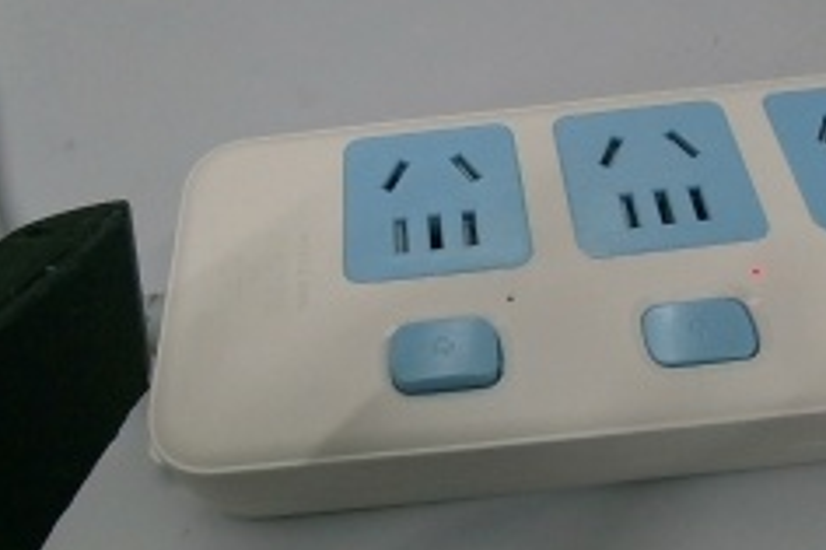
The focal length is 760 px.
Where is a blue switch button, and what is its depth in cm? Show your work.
Position in the image: (701, 331)
Edges: (644, 339), (751, 325)
Apparent size = √((751 − 644)² + (339 − 325)²) = 108 px
Actual size ≈ 1.8 cm
Distance = focal length × actual size ÷ apparent size = 760 × 1.8 ÷ 108 = 12.7 cm
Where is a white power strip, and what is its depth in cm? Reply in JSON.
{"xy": [516, 299], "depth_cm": 13.2}
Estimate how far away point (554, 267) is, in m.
0.14
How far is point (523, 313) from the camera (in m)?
0.13
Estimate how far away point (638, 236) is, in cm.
13.7
